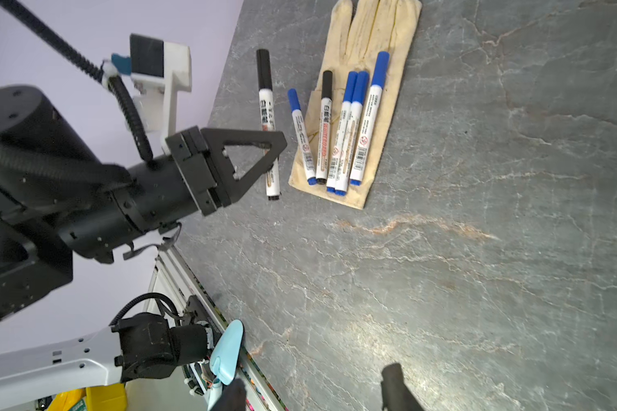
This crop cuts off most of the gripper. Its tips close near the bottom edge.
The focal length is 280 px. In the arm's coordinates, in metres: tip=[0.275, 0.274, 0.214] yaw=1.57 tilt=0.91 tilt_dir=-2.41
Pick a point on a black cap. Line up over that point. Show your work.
Black cap: pixel (266, 82)
Where the gripper would land: (461, 326)
Gap right in the image ~ -0.146 m
Gap up in the image ~ 0.234 m
Image right, in the arm's axes = (cos(yaw), sin(yaw)) = (cos(1.57), sin(1.57)) = (0.001, 1.000)
Image up, in the arm's axes = (-sin(yaw), cos(yaw)) = (-1.000, 0.001)
Move = gap right * image right + gap up * image up = -0.146 * (0.001, 1.000) + 0.234 * (-1.000, 0.001) = (-0.234, -0.146) m
Goal = tip + move = (0.275, 0.274) + (-0.234, -0.146) = (0.041, 0.128) m
Distance to move = sqrt((-0.234)**2 + (-0.146)**2) = 0.276 m
Lined up already (within 0.02 m)? 0.276 >= 0.02, so no
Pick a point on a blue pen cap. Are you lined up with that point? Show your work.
Blue pen cap: pixel (381, 67)
Where the gripper would land: (461, 326)
Gap right in the image ~ -0.054 m
Gap up in the image ~ 0.254 m
Image right, in the arm's axes = (cos(yaw), sin(yaw)) = (cos(1.57), sin(1.57)) = (0.001, 1.000)
Image up, in the arm's axes = (-sin(yaw), cos(yaw)) = (-1.000, 0.001)
Move = gap right * image right + gap up * image up = -0.054 * (0.001, 1.000) + 0.254 * (-1.000, 0.001) = (-0.254, -0.054) m
Goal = tip + move = (0.275, 0.274) + (-0.254, -0.054) = (0.021, 0.220) m
Distance to move = sqrt((-0.254)**2 + (-0.054)**2) = 0.260 m
Lined up (within 0.02 m)? 0.260 >= 0.02, so no
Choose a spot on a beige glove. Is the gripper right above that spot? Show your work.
Beige glove: pixel (383, 26)
Where the gripper would land: (461, 326)
Gap right in the image ~ -0.052 m
Gap up in the image ~ 0.306 m
Image right, in the arm's axes = (cos(yaw), sin(yaw)) = (cos(1.57), sin(1.57)) = (0.001, 1.000)
Image up, in the arm's axes = (-sin(yaw), cos(yaw)) = (-1.000, 0.001)
Move = gap right * image right + gap up * image up = -0.052 * (0.001, 1.000) + 0.306 * (-1.000, 0.001) = (-0.306, -0.052) m
Goal = tip + move = (0.275, 0.274) + (-0.306, -0.052) = (-0.031, 0.222) m
Distance to move = sqrt((-0.306)**2 + (-0.052)**2) = 0.310 m
Lined up (within 0.02 m)? 0.310 >= 0.02, so no
